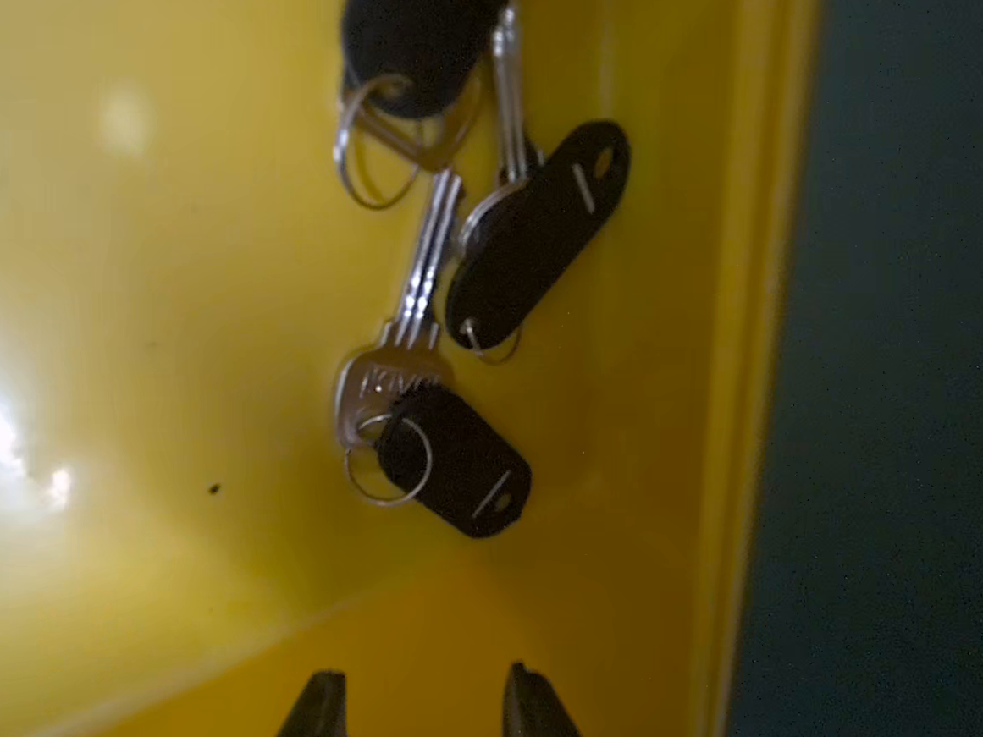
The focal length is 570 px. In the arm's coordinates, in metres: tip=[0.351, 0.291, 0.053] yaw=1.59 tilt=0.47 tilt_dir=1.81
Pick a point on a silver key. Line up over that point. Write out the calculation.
Silver key: pixel (405, 361)
Going straight down, the gripper lands at: (353, 556)
Error right in the image ≈ 0.012 m
Error up in the image ≈ 0.043 m
Image right, in the arm's axes = (cos(yaw), sin(yaw)) = (cos(1.59), sin(1.59)) = (-0.019, 1.000)
Image up, in the arm's axes = (-sin(yaw), cos(yaw)) = (-1.000, -0.019)
Move = error right × image right + error up × image up = 0.012 × (-0.019, 1.000) + 0.043 × (-1.000, -0.019) = (-0.043, 0.011) m
New position = tip + move = (0.351, 0.291) + (-0.043, 0.011) = (0.308, 0.302) m
Length of the move = √((-0.043)² + 0.011²) = 0.044 m
Lined up before the move (within 0.02 m)? 0.044 ≥ 0.02, so no
